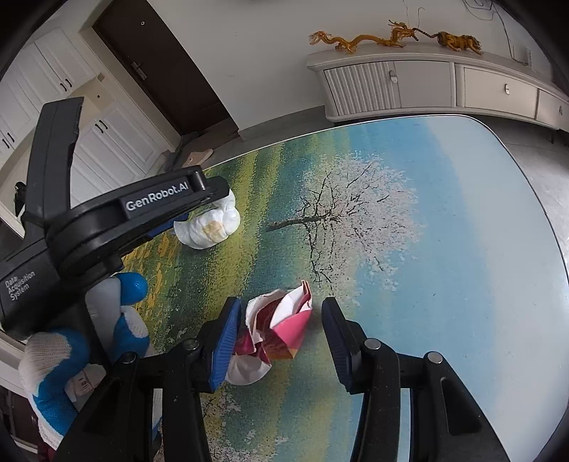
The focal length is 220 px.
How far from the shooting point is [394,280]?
0.105m

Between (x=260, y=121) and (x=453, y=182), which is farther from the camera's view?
(x=260, y=121)

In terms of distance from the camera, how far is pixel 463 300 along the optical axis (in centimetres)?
7.9

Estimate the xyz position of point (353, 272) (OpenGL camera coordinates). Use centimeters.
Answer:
(4.1, -1.4, -11.8)

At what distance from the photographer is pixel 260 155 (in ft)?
0.734

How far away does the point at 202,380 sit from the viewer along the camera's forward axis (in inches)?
2.40

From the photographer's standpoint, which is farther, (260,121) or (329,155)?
(260,121)

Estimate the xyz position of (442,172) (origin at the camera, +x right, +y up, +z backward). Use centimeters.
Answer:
(11.8, 5.4, -12.1)

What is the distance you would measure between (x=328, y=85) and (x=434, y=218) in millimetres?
863

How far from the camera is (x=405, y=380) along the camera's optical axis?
0.194 ft

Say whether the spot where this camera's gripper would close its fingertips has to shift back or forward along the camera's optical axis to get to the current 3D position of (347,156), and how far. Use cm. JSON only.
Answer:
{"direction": "forward", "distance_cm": 3.9}

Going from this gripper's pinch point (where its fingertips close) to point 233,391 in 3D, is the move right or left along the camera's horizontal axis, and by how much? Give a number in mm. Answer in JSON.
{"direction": "left", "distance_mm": 30}

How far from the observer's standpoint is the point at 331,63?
0.595 m

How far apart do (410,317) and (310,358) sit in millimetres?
55

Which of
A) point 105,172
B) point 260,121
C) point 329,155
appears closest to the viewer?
point 329,155

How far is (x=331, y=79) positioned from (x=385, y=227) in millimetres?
856

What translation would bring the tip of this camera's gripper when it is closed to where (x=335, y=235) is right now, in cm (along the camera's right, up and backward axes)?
(3.4, 4.4, -0.6)

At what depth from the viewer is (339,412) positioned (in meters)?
0.080

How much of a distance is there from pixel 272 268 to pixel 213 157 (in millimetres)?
1476

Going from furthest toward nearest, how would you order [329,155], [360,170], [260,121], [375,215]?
[260,121] → [329,155] → [360,170] → [375,215]

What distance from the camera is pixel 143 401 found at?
5.1 cm

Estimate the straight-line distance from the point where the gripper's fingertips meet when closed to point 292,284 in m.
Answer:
0.016

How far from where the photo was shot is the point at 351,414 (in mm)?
76

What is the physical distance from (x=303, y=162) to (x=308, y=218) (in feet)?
0.218

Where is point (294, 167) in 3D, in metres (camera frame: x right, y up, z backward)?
(0.012, 0.071, -0.188)

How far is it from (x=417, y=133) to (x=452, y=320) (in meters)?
0.160
